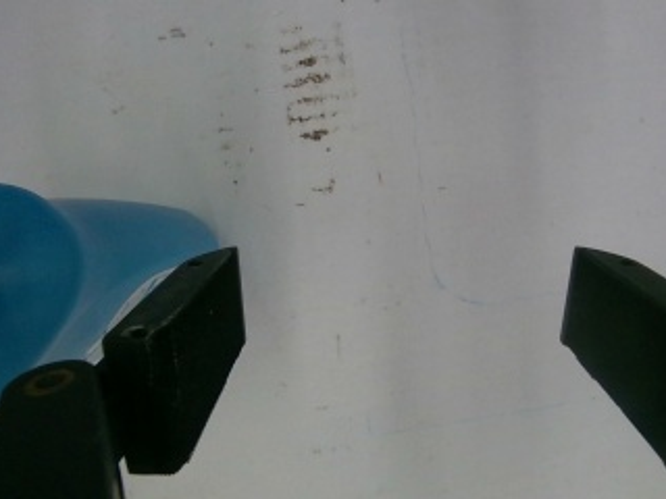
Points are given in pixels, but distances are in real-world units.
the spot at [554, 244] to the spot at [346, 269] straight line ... 134 millimeters
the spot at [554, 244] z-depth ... 281 millimeters
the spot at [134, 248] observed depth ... 174 millimeters
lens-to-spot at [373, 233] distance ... 281 millimeters
